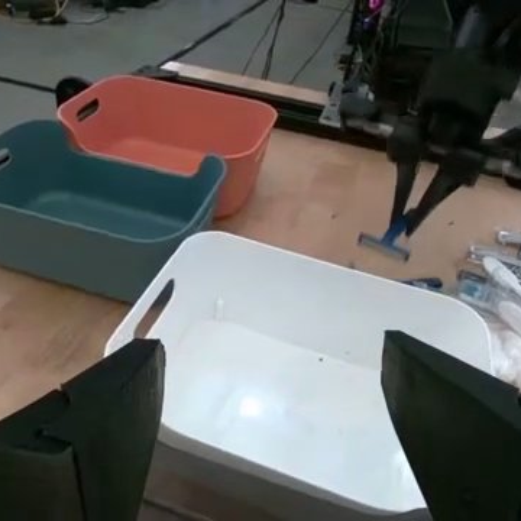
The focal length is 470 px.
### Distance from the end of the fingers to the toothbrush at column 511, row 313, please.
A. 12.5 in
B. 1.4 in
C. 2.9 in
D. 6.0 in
A.

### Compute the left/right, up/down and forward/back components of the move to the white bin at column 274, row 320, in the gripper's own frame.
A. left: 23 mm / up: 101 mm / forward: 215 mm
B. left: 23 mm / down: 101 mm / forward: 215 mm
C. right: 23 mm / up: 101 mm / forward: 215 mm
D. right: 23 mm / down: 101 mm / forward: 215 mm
D.

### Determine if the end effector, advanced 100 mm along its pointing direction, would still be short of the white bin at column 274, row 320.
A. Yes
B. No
A.

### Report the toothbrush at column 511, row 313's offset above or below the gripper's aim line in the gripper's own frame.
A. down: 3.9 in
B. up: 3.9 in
A.

